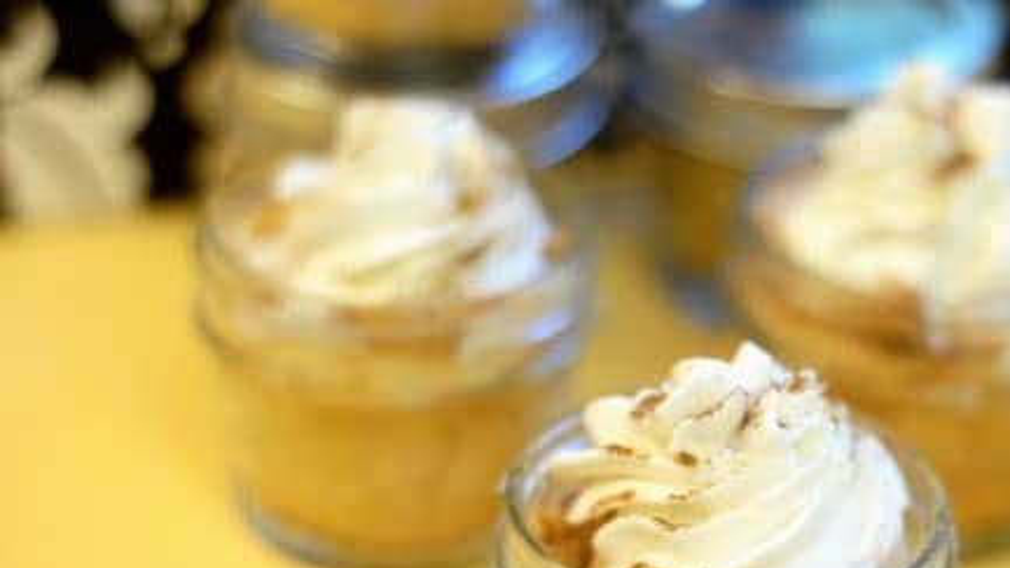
Does a 100 millimeters opening suffice to grasp the blurred jar in background at x=389, y=333 across its width? (Y/N)

Y

What's the depth to the whipped cream swirl at x=732, y=489 in millimetres?

423 millimeters.

Where along the depth axis is the blurred jar in background at x=389, y=333, counting from the camera in millimetres?

Maybe 478 millimeters.

